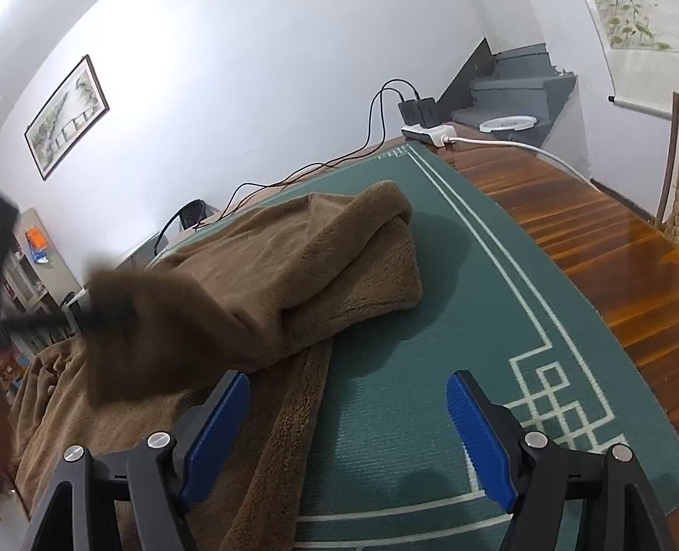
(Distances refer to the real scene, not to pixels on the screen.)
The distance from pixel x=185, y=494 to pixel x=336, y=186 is 60 cm.
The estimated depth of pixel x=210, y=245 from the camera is 55 cm.
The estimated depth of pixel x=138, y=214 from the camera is 235 cm.
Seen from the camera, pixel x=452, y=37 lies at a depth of 164 cm.
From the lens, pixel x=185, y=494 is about 6 cm away.
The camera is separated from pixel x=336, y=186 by 61 cm.
